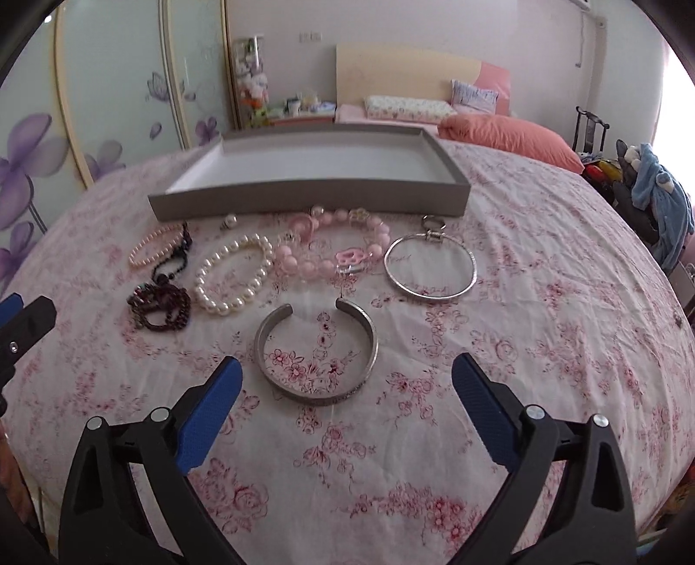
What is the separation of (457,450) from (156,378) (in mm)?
174

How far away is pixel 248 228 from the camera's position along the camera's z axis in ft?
0.73

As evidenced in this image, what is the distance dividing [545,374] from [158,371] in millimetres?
240

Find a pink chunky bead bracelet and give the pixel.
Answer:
(335, 251)

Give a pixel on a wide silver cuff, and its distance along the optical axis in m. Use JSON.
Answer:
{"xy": [316, 353], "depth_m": 0.144}

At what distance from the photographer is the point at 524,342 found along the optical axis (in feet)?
0.47

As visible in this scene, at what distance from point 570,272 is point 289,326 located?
24.8 cm

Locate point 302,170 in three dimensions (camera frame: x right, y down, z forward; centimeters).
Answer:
(-5.3, -13.5, 30.1)

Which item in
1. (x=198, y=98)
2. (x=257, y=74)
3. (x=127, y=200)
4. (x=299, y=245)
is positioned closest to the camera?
(x=299, y=245)

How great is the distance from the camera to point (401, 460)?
103 millimetres

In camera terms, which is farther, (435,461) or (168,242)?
(168,242)

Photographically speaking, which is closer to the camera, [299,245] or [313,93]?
[299,245]

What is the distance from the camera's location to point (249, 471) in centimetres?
9.8

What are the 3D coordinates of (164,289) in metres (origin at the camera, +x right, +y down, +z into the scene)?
(-0.135, 0.006, 0.166)

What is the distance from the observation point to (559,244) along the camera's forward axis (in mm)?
213

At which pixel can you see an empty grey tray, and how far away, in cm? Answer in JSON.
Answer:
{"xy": [304, 198], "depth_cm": 22.4}

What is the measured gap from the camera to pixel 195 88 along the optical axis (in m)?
1.19

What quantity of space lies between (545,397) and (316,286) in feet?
0.54

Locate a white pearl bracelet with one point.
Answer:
(233, 275)

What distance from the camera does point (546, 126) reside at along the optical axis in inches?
69.39

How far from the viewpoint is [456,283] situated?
0.18 meters

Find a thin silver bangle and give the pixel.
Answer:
(430, 266)
